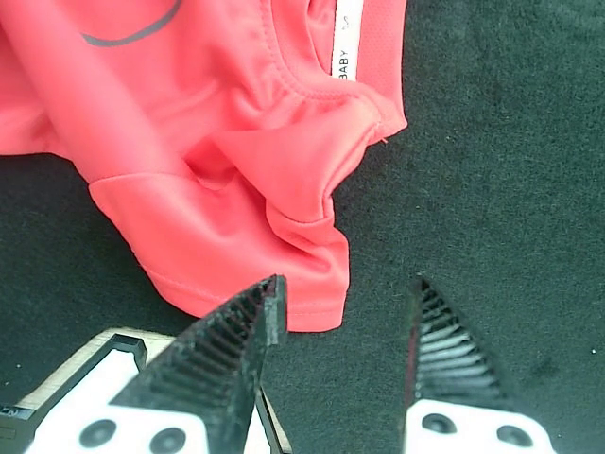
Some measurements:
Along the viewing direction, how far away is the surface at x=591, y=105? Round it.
20 cm
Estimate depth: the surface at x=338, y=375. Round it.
22 cm
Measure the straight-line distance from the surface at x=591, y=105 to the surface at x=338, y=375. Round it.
18 cm
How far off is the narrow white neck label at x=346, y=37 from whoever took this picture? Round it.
18 cm
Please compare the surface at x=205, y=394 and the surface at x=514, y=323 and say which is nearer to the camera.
the surface at x=205, y=394
